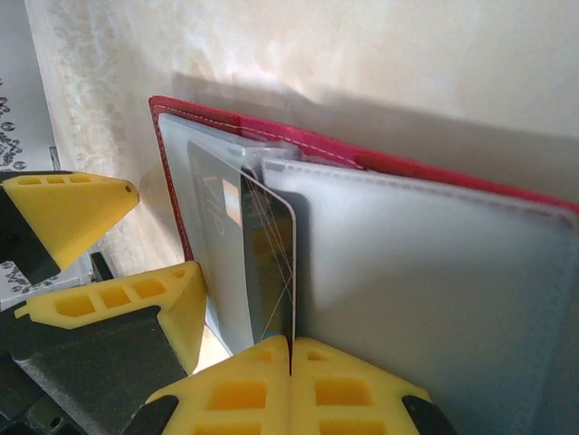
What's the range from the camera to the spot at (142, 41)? 151 millimeters
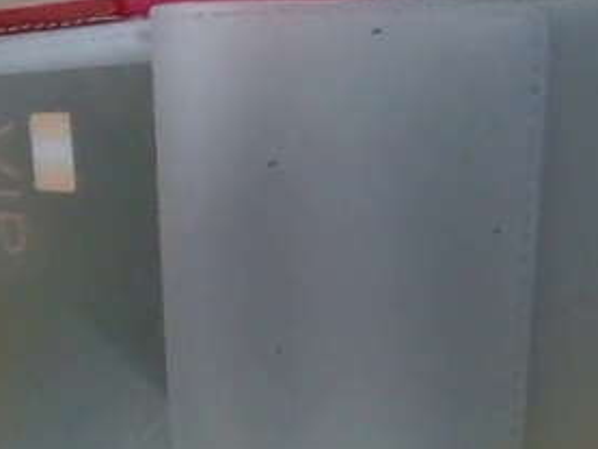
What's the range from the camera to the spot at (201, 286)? 97 millimeters
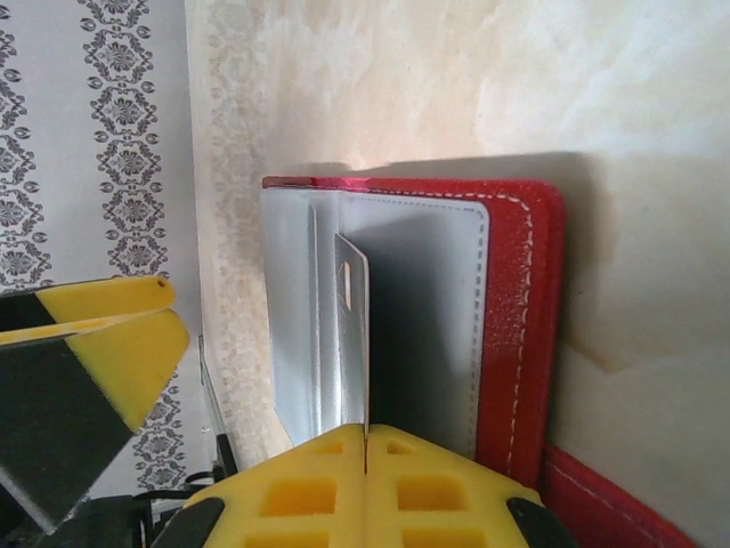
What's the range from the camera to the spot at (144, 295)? 244 millimeters
